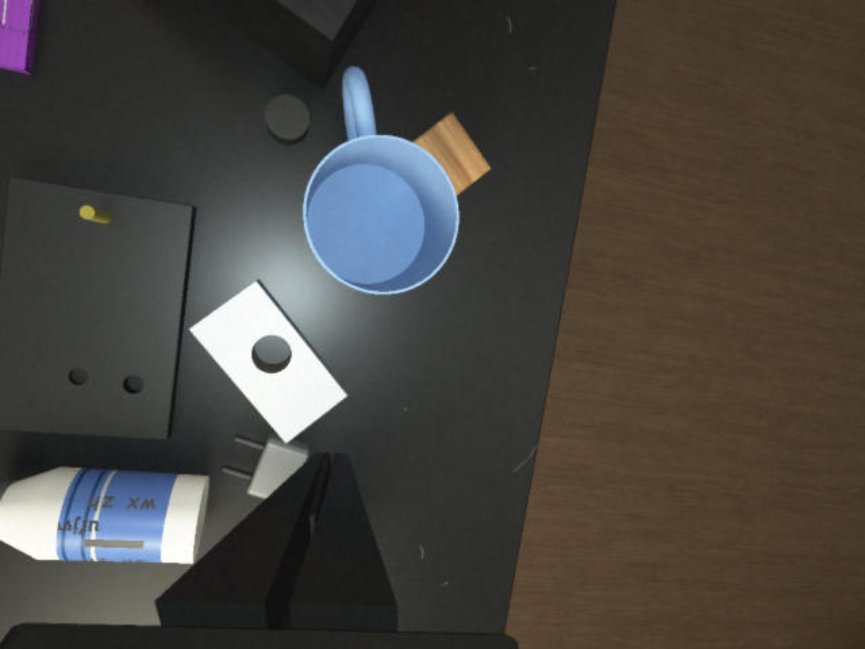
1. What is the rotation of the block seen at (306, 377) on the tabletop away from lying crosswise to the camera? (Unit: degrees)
54
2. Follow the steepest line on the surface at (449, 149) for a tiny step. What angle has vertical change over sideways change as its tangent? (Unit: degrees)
0
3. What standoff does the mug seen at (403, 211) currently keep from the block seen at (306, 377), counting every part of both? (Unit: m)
0.03
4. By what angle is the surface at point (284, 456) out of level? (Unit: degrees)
1
